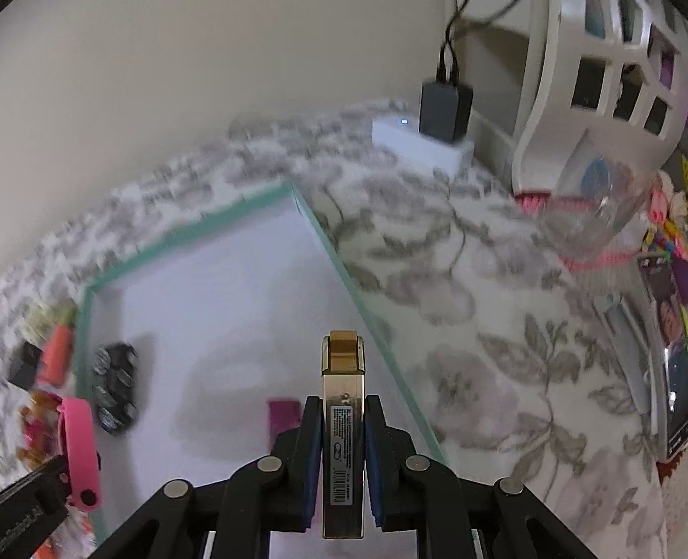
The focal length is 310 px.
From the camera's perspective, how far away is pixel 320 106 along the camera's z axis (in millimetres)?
451

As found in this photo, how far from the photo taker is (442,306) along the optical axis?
213mm

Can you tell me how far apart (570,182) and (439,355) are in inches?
10.10

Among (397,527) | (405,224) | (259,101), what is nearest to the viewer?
(397,527)

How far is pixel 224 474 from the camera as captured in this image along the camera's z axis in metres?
0.151

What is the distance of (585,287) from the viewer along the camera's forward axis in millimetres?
214

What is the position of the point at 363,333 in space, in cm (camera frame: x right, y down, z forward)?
(1.3, 3.6, 20.1)

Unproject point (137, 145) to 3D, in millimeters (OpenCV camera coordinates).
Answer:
(-328, -232, 385)

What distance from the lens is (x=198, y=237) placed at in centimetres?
26.1

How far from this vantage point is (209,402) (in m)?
0.181

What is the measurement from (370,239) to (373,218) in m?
0.026

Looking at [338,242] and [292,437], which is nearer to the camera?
[292,437]

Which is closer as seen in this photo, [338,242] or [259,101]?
[338,242]

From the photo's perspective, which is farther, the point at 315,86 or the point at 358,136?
the point at 315,86

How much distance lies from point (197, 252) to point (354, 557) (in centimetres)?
27.3

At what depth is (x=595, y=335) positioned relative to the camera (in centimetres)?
18.5

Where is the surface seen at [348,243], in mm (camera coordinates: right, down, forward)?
(4, -30, 255)

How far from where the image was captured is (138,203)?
0.347m

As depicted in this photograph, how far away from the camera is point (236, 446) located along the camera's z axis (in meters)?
0.162

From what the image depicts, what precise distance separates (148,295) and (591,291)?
40.3cm

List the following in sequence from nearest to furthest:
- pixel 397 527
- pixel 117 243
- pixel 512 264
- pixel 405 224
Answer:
pixel 397 527, pixel 512 264, pixel 405 224, pixel 117 243

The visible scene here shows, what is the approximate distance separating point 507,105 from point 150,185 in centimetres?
67.4

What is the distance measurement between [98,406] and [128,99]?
434mm
